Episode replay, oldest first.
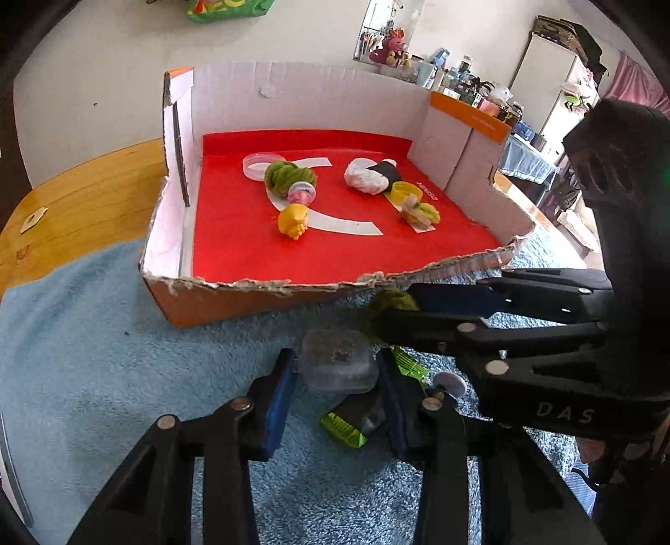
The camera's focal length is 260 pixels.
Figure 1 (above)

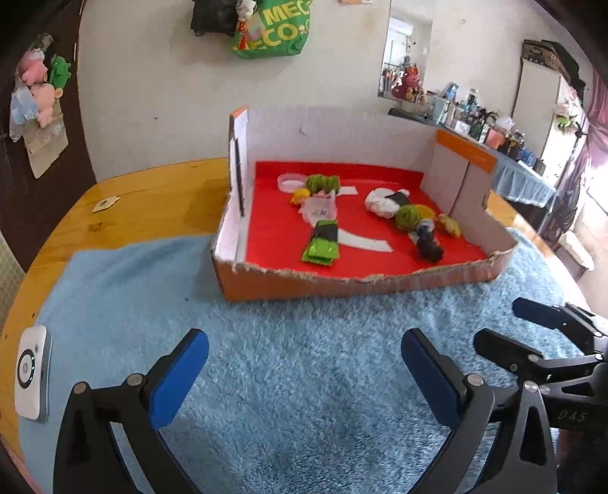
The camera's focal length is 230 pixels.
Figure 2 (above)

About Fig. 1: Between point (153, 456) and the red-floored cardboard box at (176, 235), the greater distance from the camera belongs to the red-floored cardboard box at (176, 235).
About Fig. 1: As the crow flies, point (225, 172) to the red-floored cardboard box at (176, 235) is 0.110 metres.
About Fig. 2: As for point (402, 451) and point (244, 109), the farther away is point (244, 109).
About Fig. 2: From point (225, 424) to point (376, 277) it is 0.125 metres.
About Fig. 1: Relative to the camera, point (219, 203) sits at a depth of 0.182 metres.
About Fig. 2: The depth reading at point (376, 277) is 0.134 metres.
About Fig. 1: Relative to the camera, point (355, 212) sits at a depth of 0.204 metres.
